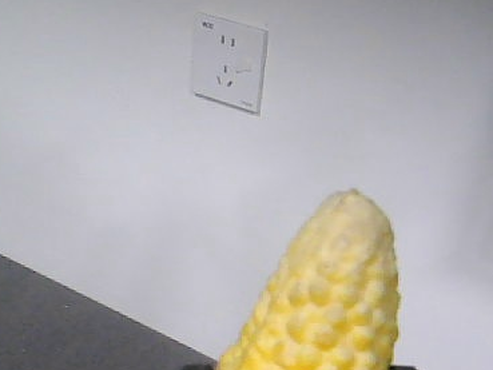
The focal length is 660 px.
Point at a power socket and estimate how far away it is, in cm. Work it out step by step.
Location: (227, 68)
Endpoints: (223, 101), (232, 20)
Size in the image = sqrt((232 - 223)^2 + (101 - 20)^2) = 81 px
Real size ≈ 8.6 cm
Depth = focal length * real size / size in the image = 660 * 8.6 / 81 = 70.1 cm
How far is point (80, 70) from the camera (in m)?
0.821
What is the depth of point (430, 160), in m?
0.651
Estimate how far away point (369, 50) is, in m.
0.636
